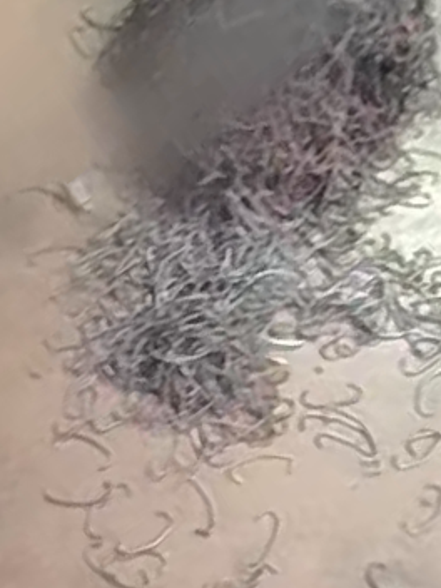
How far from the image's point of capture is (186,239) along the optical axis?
0.578m

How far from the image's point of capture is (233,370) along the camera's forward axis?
527 mm

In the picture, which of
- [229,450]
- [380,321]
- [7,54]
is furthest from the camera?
[7,54]

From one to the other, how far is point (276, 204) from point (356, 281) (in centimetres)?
7.0

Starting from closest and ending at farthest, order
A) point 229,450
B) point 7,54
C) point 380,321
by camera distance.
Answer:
point 229,450, point 380,321, point 7,54

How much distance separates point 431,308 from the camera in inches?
22.63

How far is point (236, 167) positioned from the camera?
593 millimetres

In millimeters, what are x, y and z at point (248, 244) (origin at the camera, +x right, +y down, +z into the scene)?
(16, -30, 577)

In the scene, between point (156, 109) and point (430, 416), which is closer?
point (430, 416)

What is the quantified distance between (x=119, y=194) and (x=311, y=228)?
12.4cm

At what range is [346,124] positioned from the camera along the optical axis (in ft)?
2.037

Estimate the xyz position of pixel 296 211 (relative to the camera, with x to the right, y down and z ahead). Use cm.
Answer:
(4.7, -5.2, 59.8)

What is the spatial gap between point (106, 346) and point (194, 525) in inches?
4.57

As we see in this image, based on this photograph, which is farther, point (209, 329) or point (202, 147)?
point (202, 147)

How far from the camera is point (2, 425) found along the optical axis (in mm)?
502

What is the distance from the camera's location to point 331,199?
23.84 inches

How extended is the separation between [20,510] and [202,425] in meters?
0.109

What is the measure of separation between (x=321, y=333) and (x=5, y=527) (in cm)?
21.3

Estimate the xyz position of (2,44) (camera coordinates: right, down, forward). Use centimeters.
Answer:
(-15.8, -18.1, 66.7)

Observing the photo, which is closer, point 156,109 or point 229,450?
point 229,450

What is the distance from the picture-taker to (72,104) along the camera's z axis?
0.642 metres

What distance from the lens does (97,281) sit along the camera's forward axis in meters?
0.560

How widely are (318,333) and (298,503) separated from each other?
107mm
